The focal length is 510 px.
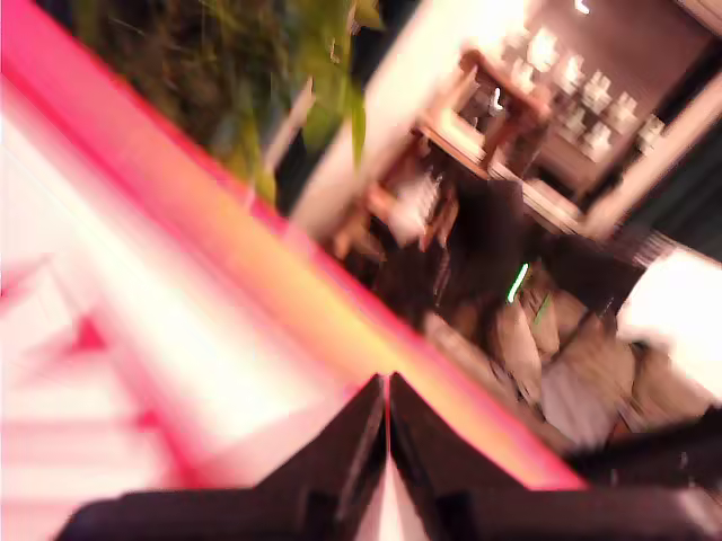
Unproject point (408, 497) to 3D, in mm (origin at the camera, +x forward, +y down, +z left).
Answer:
(98, 41, -7)

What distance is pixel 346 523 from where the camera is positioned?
7.8cm

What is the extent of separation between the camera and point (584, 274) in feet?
1.27

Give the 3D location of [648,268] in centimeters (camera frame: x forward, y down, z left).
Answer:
(38.7, -0.9, -20.7)

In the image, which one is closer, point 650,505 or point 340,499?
point 650,505

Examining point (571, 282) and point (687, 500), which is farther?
point (571, 282)

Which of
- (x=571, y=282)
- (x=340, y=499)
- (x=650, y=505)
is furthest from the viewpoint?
(x=571, y=282)

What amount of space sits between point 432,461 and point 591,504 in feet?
0.12

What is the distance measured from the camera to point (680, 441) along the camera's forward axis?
616 mm

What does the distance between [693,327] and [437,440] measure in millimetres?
391

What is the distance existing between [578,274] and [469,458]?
13.08 inches

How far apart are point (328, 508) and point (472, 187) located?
34.6 centimetres

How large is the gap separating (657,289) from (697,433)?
324 millimetres

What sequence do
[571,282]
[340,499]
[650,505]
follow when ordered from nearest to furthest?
[650,505] < [340,499] < [571,282]

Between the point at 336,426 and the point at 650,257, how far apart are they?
365 millimetres

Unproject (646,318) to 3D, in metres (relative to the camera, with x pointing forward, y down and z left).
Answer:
(0.402, 0.029, -0.214)

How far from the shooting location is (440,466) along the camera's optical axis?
0.09 meters

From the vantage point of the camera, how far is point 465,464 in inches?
3.37

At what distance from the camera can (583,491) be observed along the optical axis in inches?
2.24

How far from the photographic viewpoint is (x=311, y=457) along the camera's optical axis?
0.09m

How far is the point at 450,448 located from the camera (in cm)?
9.2

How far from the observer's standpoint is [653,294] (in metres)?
0.39
